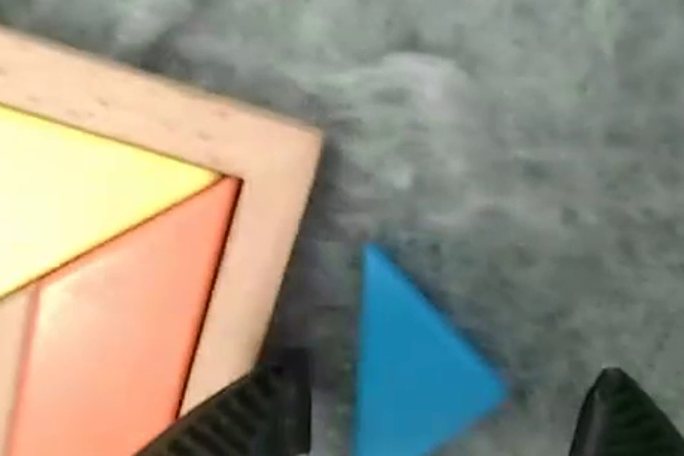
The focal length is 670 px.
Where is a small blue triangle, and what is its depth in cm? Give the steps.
Location: (413, 379)
Endpoints: (356, 372), (503, 381)
Size in the image = √((503 − 356)² + (381 − 372)²) = 147 px
Actual size ≈ 2.6 cm
Depth = focal length × actual size / size in the image = 670 × 2.6 / 147 = 11.9 cm
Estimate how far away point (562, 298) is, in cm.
11.9
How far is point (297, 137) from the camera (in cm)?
10.4
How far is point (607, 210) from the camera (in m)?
0.12
